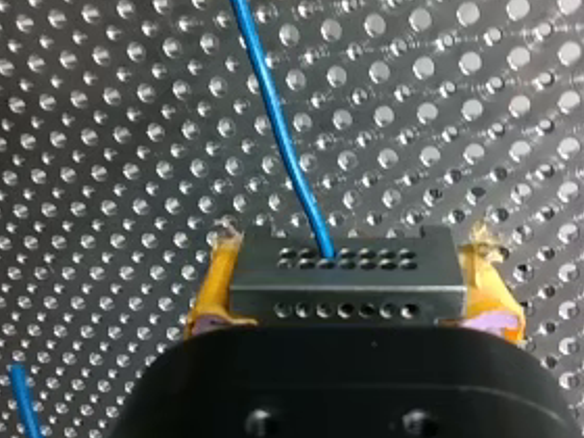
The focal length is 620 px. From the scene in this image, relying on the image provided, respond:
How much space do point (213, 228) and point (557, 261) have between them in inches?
6.89

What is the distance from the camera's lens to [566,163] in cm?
26.5

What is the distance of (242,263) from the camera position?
122 mm

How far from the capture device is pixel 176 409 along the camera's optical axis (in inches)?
2.97

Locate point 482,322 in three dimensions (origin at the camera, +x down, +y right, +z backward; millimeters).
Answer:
(19, 35, -113)

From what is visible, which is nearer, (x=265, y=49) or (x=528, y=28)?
(x=528, y=28)

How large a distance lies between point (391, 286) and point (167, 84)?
23.1 cm

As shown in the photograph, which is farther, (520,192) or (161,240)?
(161,240)

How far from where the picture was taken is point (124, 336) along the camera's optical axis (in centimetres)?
38.9

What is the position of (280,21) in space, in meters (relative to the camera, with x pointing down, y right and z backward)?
(-0.089, -0.005, -0.284)

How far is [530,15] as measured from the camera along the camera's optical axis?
0.249 metres

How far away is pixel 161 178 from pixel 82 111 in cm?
5.3

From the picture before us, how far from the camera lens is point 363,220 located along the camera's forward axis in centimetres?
30.7

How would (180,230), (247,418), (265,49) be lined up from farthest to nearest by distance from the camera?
(180,230), (265,49), (247,418)

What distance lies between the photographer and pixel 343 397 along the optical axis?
75 mm

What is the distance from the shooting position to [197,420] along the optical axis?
0.074 m

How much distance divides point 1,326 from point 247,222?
0.198m

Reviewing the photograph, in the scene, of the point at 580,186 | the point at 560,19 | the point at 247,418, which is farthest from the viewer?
the point at 580,186

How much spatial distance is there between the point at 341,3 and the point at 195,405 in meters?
0.231

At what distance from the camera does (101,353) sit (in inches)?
15.74

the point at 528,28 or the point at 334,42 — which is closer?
the point at 528,28

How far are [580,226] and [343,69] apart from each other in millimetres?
129

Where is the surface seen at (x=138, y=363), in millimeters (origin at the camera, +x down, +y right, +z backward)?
(89, -94, -394)
